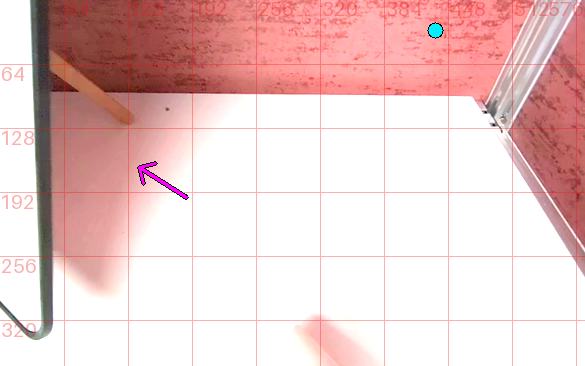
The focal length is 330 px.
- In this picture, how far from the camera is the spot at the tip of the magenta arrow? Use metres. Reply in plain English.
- The spot at the tip of the magenta arrow has a depth from the camera of 0.388 m.
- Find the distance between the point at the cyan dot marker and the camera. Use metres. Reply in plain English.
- The camera is separated from the point at the cyan dot marker by 0.462 m.
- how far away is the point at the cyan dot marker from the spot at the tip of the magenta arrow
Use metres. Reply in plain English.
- The spot at the tip of the magenta arrow and the point at the cyan dot marker sit about 0.411 m from each other.
